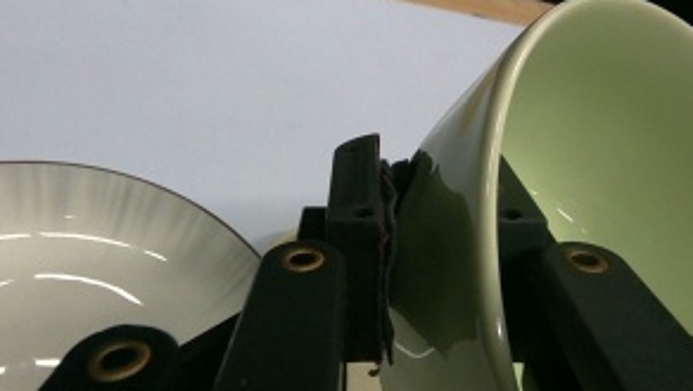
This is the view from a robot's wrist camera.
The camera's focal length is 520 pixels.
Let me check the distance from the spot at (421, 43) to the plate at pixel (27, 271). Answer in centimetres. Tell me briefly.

33.0 centimetres

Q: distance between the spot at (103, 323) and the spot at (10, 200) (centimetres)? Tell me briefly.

approx 5.7 centimetres

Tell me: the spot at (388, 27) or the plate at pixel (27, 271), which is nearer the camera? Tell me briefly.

The plate at pixel (27, 271) is nearer.

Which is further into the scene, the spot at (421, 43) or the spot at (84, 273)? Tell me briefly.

The spot at (421, 43) is more distant.

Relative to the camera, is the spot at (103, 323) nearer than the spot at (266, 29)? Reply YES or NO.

YES

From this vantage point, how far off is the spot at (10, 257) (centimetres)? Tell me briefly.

I'd say 19.6 centimetres.

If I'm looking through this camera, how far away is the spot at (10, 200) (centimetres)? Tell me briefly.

It's about 19.4 centimetres away.

